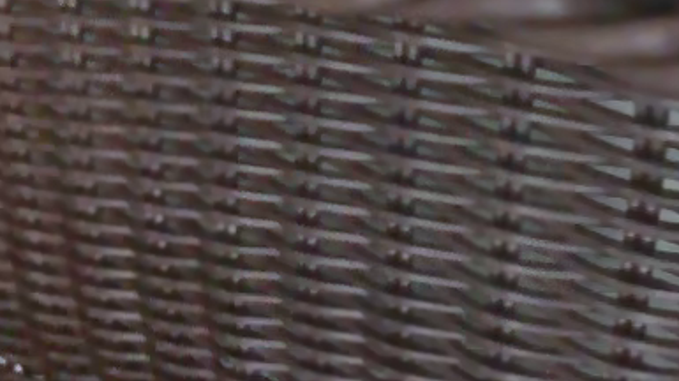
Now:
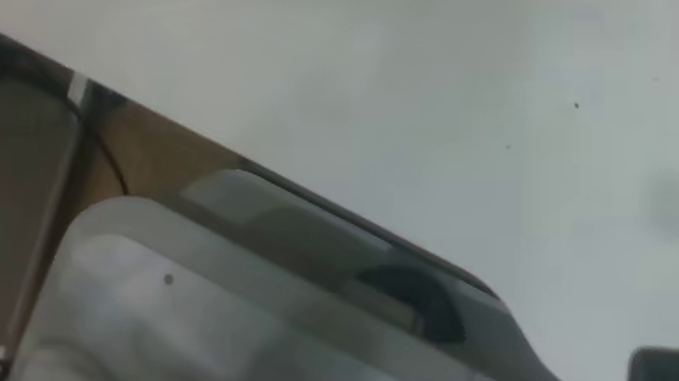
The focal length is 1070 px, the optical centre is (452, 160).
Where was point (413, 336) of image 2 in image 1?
out of view
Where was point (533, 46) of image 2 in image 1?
out of view
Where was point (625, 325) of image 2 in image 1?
out of view
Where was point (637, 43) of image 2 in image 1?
out of view
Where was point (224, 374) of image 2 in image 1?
out of view
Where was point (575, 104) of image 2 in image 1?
out of view
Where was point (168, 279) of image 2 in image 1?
out of view
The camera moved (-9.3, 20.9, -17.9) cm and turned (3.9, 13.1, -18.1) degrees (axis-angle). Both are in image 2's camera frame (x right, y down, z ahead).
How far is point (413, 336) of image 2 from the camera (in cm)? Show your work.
In image 1: out of view, so can't triangulate
Depth ≈ 83.7 cm
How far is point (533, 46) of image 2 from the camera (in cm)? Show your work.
In image 1: out of view, so can't triangulate
Depth ≈ 44.0 cm
